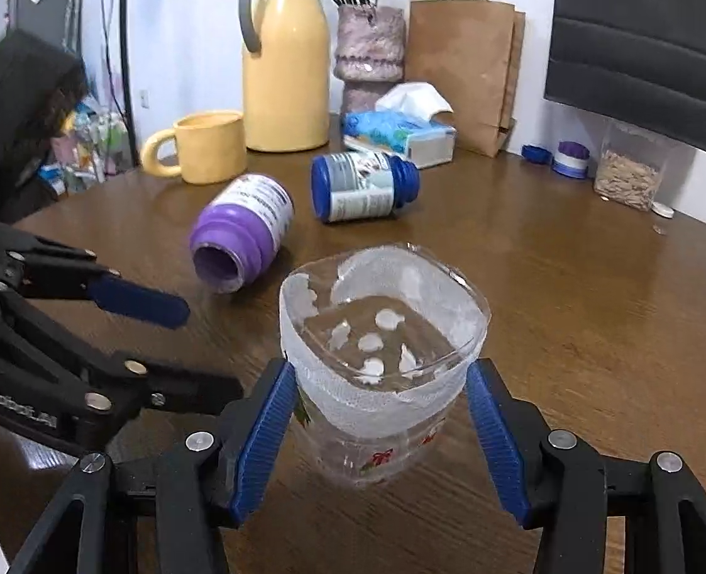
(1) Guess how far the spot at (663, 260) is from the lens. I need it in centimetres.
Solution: ~32.9 cm
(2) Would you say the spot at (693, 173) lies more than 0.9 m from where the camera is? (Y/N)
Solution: N
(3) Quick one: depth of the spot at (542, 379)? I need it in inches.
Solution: ~8.4 in
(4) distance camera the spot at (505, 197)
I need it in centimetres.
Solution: ~43.6 cm
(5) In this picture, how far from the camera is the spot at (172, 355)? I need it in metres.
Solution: ~0.225 m
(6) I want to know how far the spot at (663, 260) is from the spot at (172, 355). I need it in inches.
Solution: ~18.8 in
